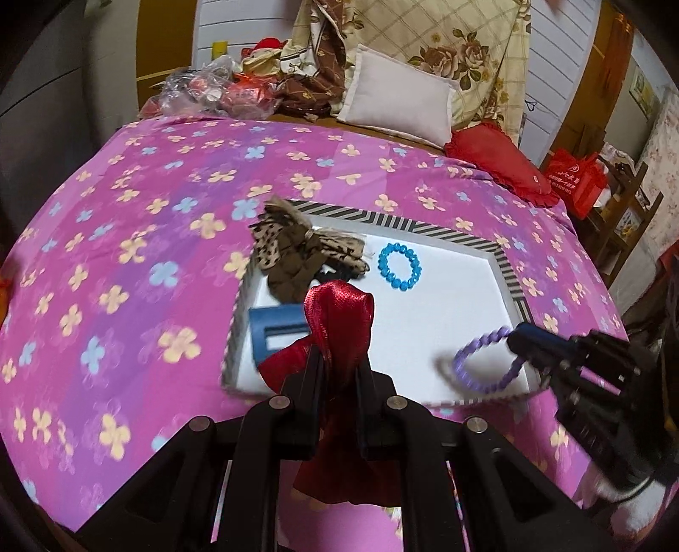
In the actual world, the point at (x=430, y=149) is how far from the point at (x=281, y=403)?
Answer: 89.3 cm
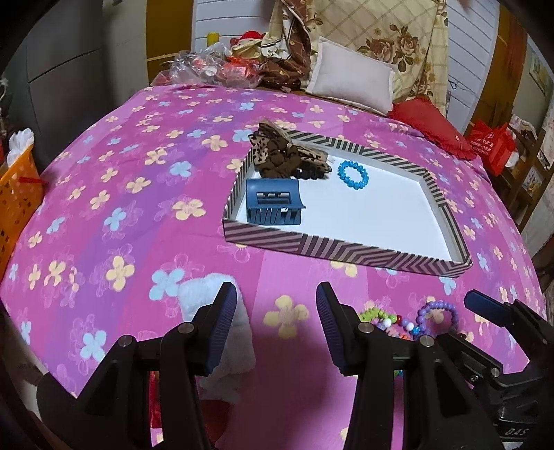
In the actual world, the point at (x=373, y=81) is how far from the point at (x=271, y=80)?
Answer: 47.1 cm
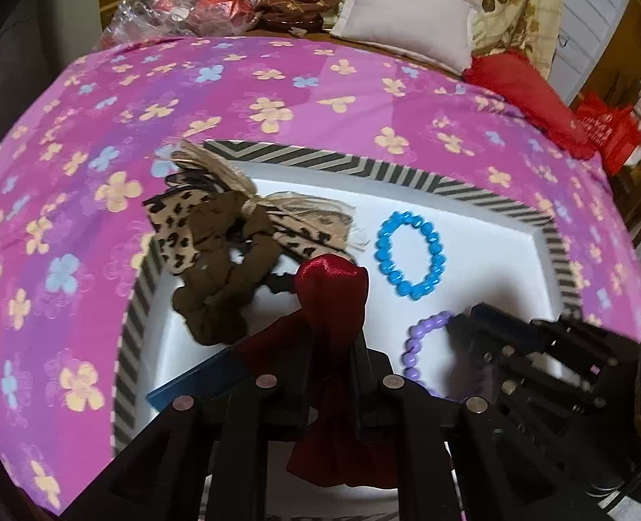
In the actual world, the point at (x=409, y=176) is how far from the point at (x=532, y=339)?
Answer: 14.6 cm
